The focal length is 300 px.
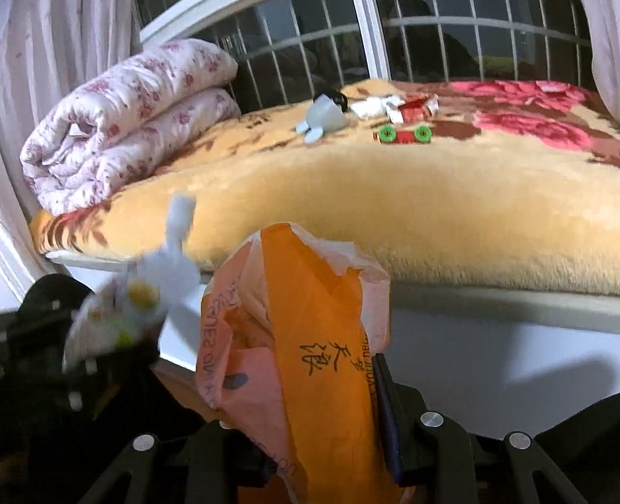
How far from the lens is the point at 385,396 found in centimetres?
8.0

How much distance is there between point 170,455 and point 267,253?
68 millimetres

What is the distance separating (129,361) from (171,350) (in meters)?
0.524

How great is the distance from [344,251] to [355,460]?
73 millimetres

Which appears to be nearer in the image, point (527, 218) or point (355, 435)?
point (355, 435)

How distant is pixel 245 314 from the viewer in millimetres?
80

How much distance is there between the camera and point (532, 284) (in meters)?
0.134

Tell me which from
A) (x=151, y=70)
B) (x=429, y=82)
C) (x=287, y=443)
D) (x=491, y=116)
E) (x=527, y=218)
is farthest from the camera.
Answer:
(x=429, y=82)

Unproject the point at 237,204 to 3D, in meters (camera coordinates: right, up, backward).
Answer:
(-0.058, 0.039, -0.233)

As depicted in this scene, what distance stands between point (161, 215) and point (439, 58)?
0.843m

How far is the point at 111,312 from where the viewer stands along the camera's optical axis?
0.136m

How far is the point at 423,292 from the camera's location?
0.575 ft

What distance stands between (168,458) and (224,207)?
20.3 centimetres

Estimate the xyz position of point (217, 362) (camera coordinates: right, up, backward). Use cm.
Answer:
(-2.6, -2.9, -7.4)

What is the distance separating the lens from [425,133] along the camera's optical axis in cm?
29.8

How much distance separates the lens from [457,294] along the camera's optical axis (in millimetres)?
165

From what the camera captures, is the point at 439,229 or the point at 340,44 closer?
the point at 439,229

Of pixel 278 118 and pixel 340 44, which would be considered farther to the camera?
pixel 340 44

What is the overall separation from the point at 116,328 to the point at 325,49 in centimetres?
96.1

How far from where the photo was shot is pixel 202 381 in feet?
0.239

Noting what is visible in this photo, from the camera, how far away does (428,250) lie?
0.159 metres

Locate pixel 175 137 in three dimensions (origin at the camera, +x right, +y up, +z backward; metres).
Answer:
(-0.322, 0.282, -0.619)

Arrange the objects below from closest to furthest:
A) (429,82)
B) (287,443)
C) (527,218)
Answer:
(287,443) → (527,218) → (429,82)
